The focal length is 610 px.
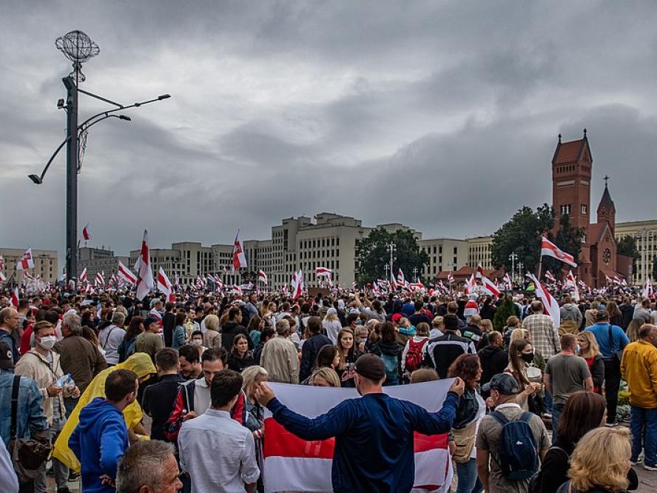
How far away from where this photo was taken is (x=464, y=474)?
583 cm

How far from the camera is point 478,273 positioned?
1230 inches

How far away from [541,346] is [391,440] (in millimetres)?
7115

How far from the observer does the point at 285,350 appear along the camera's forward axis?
854 cm

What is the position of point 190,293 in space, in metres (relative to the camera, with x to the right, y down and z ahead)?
(-10.67, 3.64, 46.94)

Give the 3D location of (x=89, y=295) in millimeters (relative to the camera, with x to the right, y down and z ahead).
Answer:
(-9916, 2042, 25080)

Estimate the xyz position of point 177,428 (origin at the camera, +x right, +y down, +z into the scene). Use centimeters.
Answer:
(-126, 152, 507)

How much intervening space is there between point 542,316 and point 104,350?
7702 mm

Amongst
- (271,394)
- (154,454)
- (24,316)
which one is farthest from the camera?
(24,316)

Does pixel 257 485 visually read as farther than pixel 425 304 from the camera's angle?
No

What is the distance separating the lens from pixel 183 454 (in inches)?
170

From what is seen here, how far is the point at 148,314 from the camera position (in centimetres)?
1552

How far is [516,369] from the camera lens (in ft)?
22.4

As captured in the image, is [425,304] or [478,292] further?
[478,292]

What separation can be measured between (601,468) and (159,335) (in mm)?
7997

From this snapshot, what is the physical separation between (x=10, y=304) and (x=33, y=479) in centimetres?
1175

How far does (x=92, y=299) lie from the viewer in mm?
21068

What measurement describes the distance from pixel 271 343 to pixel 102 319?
6498 millimetres

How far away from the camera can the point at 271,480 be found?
4.98m

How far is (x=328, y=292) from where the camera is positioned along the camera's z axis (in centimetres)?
3713

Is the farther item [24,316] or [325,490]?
[24,316]

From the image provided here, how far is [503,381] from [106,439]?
117 inches

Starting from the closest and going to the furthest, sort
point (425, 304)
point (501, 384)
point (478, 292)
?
1. point (501, 384)
2. point (425, 304)
3. point (478, 292)
